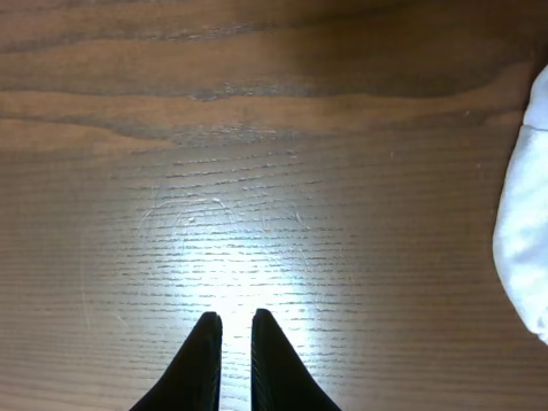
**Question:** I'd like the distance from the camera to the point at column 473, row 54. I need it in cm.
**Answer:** 15.8

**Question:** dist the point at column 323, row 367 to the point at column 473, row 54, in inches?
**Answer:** 6.6

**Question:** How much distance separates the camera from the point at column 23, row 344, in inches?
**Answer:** 8.7

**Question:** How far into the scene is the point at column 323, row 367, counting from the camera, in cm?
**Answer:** 21.0

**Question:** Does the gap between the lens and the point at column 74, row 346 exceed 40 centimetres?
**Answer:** No.

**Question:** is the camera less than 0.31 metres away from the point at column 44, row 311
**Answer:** Yes.

